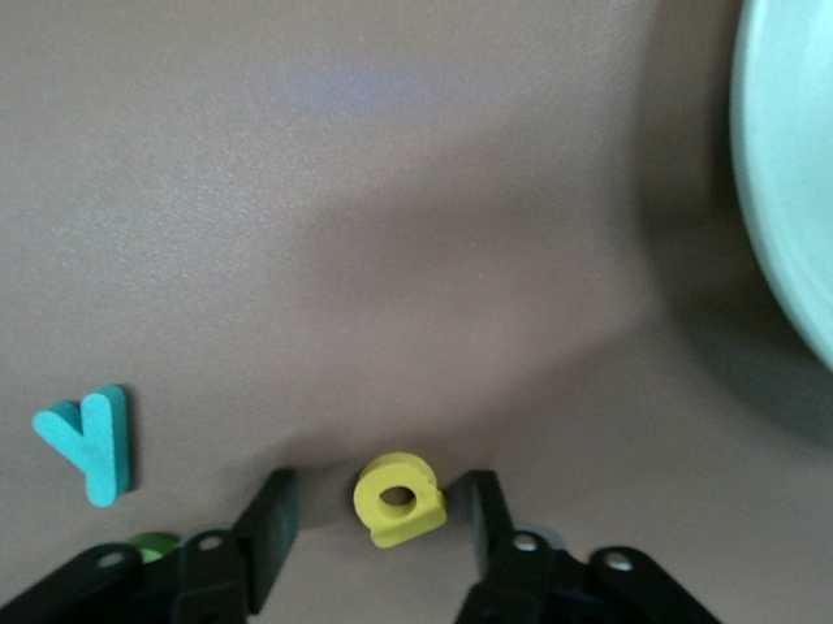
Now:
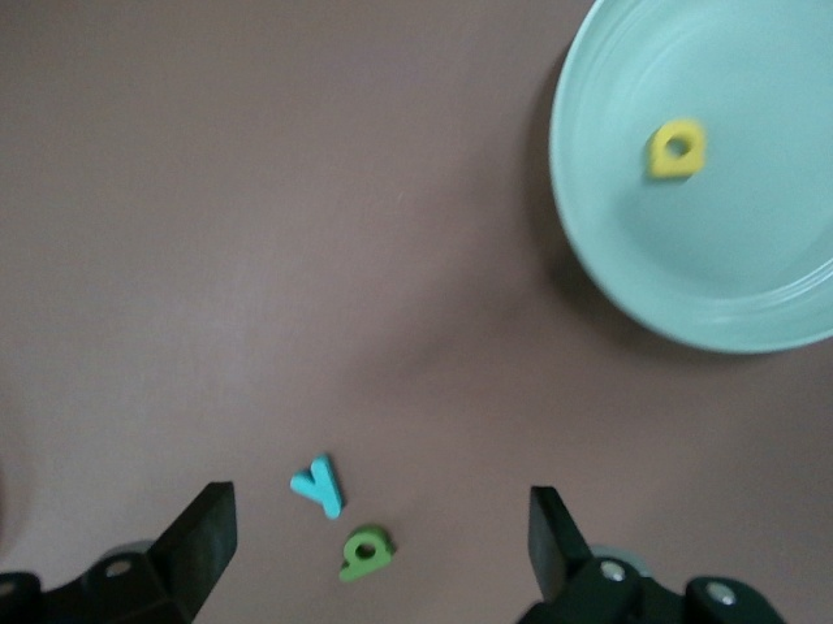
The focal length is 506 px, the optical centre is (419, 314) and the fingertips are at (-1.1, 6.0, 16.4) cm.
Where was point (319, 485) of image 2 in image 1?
[90, 439]
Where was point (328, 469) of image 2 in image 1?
[116, 416]
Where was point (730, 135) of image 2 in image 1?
out of view
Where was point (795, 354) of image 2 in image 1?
out of view
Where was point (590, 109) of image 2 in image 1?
out of view
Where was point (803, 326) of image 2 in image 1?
out of view
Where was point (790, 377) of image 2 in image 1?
out of view
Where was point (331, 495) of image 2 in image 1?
[107, 463]
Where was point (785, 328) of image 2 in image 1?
out of view
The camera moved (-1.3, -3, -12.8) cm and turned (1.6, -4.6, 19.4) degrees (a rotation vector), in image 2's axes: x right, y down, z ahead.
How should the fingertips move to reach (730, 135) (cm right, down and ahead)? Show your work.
Same point in image 1: out of view, so can't triangulate
Depth ≈ 24.3 cm
Right of the camera ≈ 15.2 cm
Down from the camera ≈ -8.7 cm
From the fingertips = (right, down, depth) - fingertips = (15.2, -8.7, 24.3) - (-1.1, 6.0, 16.4) = (16.3, -14.7, 7.9) cm
Between the fingers? no
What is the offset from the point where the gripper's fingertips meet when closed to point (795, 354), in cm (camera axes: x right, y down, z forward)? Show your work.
Same point in image 1: out of view, so can't triangulate
Depth ≈ 26.5 cm
Right of the camera ≈ 20.0 cm
Down from the camera ≈ 2.1 cm
From the fingertips = (right, down, depth) - fingertips = (20.0, 2.1, 26.5) - (-1.1, 6.0, 16.4) = (21.1, -3.9, 10.1) cm
Between the fingers? no
